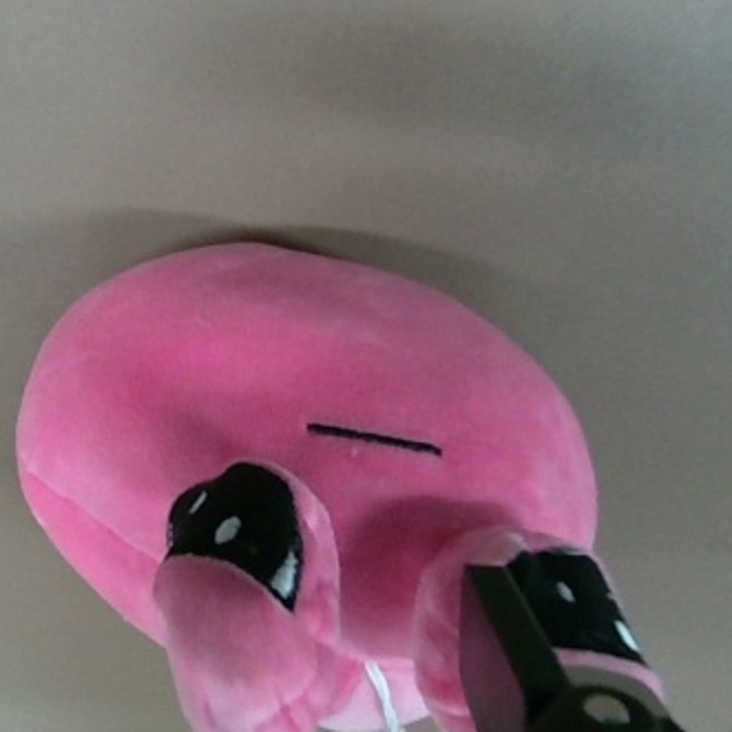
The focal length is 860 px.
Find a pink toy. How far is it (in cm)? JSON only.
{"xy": [277, 441], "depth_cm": 21.9}
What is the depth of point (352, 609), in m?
0.21
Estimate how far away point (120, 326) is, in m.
0.26
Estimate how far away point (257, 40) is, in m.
0.31
